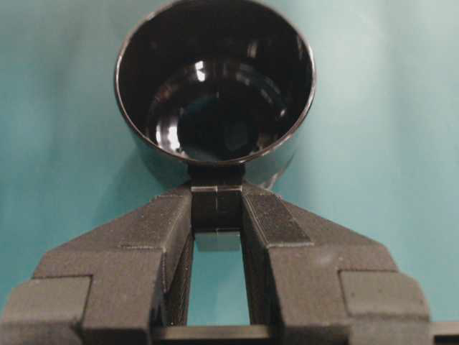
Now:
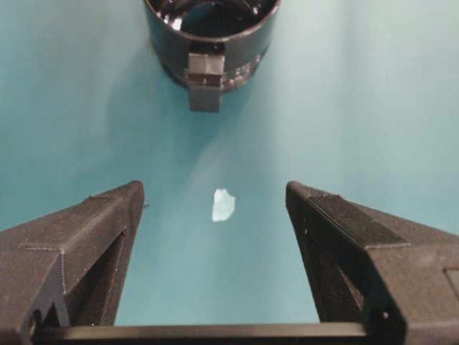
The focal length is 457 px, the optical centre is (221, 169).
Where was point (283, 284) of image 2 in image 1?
out of view
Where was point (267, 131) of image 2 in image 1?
hidden
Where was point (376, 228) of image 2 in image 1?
on the gripper
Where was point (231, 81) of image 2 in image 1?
hidden
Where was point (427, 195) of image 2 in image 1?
out of view
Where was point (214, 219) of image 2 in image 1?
out of view
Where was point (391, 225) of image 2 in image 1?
on the gripper
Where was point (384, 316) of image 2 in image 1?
on the gripper
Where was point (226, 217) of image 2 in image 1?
out of view
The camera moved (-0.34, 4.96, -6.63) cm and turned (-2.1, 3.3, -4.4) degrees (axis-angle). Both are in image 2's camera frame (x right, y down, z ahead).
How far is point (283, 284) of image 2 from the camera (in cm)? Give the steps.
In image 1: out of view, so can't triangulate
Depth ~ 24.4 cm
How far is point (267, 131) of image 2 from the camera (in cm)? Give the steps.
In image 1: hidden, so can't triangulate
Depth ~ 26.5 cm
